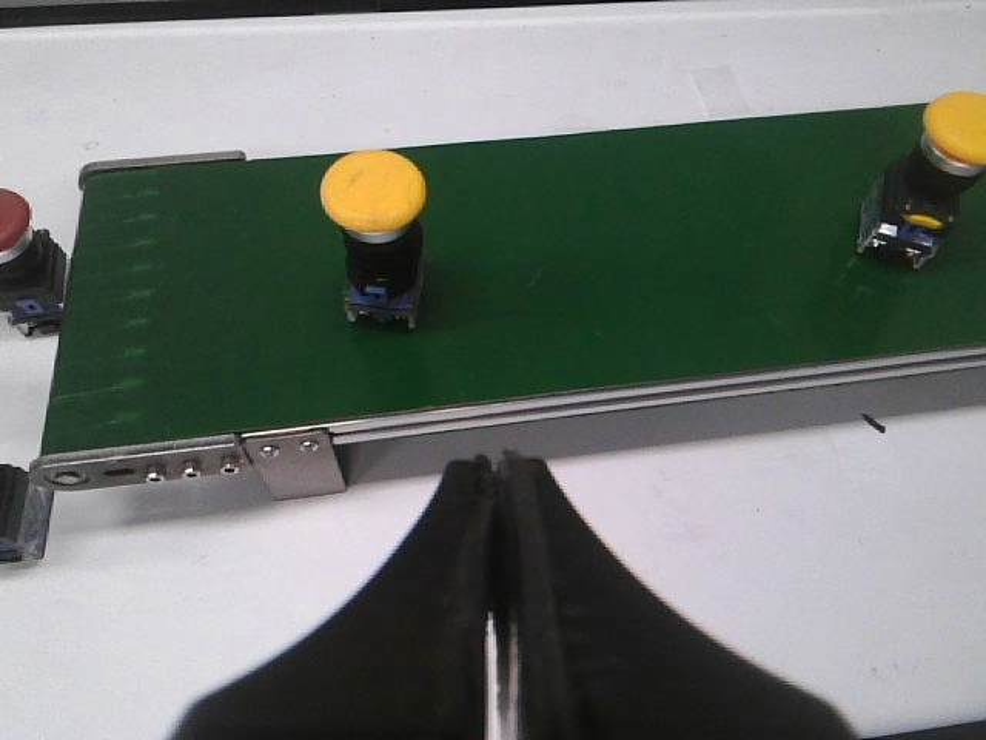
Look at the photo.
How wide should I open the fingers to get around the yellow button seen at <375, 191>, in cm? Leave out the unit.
3.8
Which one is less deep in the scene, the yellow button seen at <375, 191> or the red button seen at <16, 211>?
yellow button
